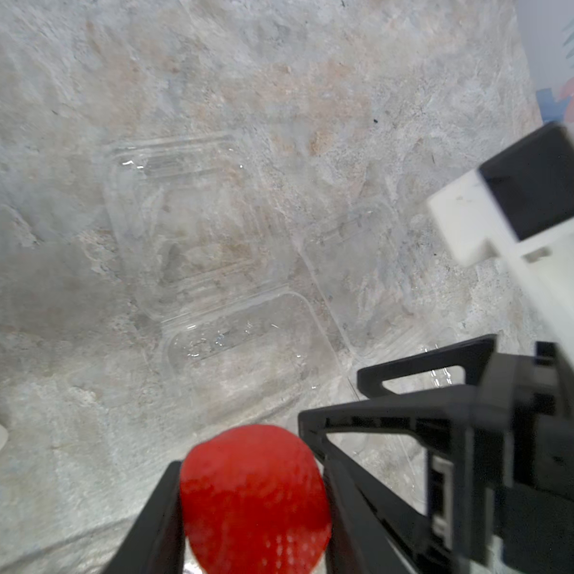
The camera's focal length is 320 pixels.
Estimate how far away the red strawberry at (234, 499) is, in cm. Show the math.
Actual size ≈ 3.7 cm
Endpoints: (181, 499), (326, 499)
Size in pixels = 326 − 181 = 145 px
Distance from the camera = focal length × actual size / size in pixels = 320 × 3.7 / 145 = 8.2 cm
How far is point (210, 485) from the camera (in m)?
0.08
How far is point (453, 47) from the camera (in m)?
0.35
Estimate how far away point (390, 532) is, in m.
0.12
